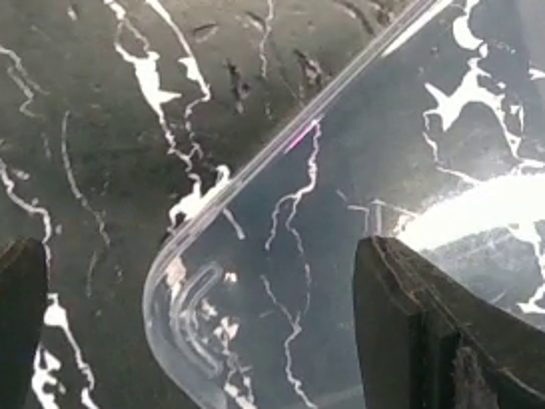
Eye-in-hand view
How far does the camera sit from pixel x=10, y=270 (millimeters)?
It's about 122 mm away.

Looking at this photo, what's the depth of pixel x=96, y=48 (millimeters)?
Depth: 224 mm.

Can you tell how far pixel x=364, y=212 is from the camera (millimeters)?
I'd estimate 234 mm.

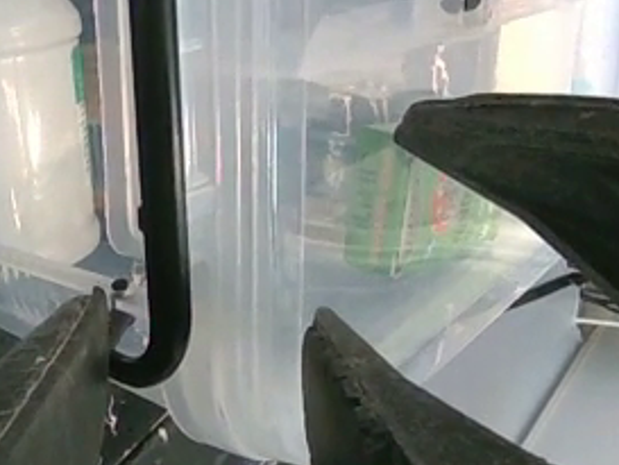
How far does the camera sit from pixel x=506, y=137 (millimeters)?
It's about 150 mm away.

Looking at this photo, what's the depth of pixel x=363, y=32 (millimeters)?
Depth: 156 mm.

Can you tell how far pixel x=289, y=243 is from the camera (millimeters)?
I'd estimate 150 mm.

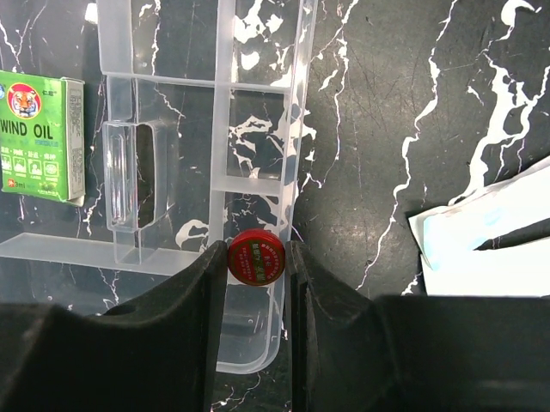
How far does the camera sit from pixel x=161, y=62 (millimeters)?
It's about 162 mm away.

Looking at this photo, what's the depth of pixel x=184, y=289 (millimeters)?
Depth: 87 mm.

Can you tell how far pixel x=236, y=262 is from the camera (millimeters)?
I'd estimate 136 mm.

